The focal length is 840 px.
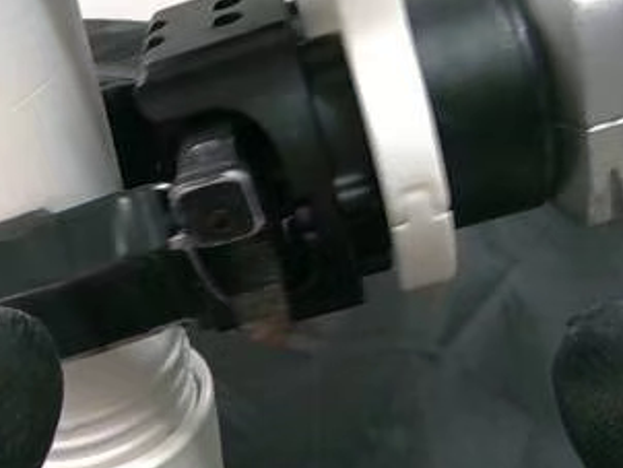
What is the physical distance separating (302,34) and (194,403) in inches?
4.11

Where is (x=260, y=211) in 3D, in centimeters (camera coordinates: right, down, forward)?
(-0.8, -0.3, 12.4)

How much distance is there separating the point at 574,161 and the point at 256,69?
0.167 ft

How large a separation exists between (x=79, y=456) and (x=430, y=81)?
0.11m

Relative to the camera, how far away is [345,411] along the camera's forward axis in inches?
10.32

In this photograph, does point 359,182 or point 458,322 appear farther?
point 458,322

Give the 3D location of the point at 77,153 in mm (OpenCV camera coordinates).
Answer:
(-39, -13, 138)

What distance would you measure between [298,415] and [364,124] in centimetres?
15.8

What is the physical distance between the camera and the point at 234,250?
12.6 centimetres

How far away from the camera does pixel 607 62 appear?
12.4 cm

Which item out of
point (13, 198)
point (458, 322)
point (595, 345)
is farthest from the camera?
point (458, 322)

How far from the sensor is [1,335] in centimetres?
8.5

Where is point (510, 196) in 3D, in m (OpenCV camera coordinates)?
(0.032, -0.006, 0.138)

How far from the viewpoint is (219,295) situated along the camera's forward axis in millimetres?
128

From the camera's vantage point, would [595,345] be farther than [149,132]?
No

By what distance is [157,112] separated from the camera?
5.05 inches

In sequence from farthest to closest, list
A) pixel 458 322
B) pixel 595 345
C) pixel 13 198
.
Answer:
pixel 458 322, pixel 13 198, pixel 595 345

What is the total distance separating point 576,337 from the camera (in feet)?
0.34

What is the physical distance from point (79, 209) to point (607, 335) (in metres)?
0.08

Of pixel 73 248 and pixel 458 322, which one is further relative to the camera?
pixel 458 322

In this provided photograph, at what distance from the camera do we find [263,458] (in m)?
0.25

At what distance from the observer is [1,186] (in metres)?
0.13

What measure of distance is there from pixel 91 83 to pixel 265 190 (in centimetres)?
3.8
